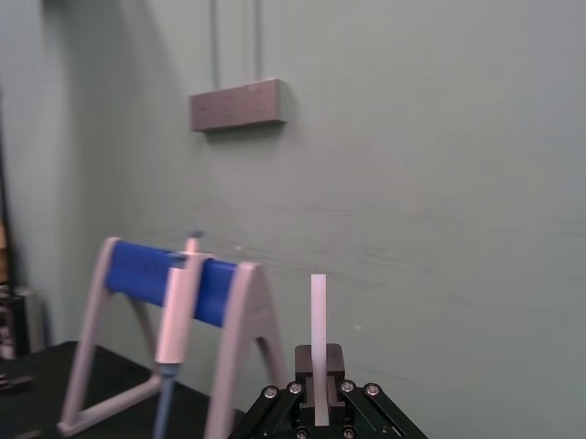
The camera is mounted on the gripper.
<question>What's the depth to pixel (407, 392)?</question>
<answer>about 28 inches</answer>
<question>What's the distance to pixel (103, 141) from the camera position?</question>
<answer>about 46 inches</answer>
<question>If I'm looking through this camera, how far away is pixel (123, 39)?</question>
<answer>about 41 inches</answer>
